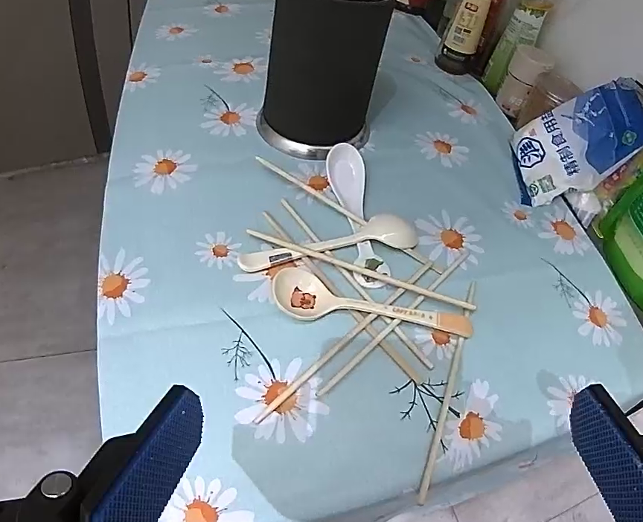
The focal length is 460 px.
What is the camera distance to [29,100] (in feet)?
4.369

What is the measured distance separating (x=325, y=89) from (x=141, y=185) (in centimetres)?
19.0

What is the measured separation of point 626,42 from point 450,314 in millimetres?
381

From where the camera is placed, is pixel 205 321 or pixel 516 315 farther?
pixel 516 315

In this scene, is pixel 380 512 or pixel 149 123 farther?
pixel 149 123

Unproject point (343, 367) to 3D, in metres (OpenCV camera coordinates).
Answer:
(0.014, 0.074, 0.314)

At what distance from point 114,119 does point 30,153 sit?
399 millimetres

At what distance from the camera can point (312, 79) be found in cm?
38.8

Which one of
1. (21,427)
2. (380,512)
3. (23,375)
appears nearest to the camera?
(380,512)

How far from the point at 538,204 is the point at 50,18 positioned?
1.478m

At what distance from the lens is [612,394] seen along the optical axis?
0.323 m

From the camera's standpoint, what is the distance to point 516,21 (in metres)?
0.499

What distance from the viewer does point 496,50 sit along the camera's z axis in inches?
21.44

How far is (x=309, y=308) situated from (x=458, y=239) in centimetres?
15.8

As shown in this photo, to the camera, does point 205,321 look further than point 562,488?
No

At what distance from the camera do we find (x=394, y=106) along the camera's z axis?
52.5 centimetres

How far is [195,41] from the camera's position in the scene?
576 millimetres

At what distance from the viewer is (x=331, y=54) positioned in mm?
365

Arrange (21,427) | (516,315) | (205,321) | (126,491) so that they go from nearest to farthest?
(126,491) < (205,321) < (516,315) < (21,427)

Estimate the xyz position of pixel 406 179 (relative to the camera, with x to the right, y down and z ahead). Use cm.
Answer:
(8.4, -8.1, 44.7)

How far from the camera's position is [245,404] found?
11.70 inches

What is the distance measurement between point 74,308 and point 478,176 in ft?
4.192

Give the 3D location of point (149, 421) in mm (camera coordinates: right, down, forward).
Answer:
(-40, 36, 95)
